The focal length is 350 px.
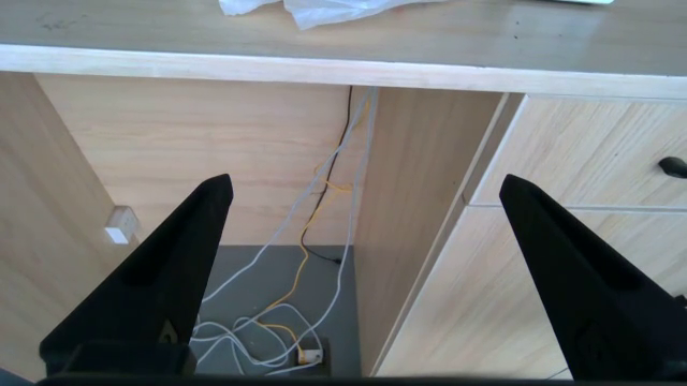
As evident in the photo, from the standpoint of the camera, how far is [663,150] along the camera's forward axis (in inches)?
13.23

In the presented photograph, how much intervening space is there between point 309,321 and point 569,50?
977 mm

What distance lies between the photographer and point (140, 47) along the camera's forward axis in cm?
24.0

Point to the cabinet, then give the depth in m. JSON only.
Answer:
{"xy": [559, 162], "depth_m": 0.344}

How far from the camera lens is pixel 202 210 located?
10.2 cm

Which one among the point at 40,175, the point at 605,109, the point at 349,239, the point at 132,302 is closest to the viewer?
the point at 132,302

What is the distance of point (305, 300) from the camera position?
110.6cm

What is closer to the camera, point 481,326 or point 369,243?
point 481,326

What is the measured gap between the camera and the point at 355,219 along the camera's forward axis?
1.111 m

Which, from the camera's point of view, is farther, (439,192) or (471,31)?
(439,192)

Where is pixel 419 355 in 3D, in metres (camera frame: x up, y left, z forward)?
(-0.298, -0.154, 0.691)

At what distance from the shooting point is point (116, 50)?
237mm

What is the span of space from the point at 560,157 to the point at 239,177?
0.819m

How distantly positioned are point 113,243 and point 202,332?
0.372 meters

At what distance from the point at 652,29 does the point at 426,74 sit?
0.193m

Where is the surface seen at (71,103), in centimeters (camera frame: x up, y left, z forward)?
(23.0, 61.2, 79.9)

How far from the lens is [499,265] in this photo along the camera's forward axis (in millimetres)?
443

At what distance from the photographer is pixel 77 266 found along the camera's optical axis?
0.898 meters
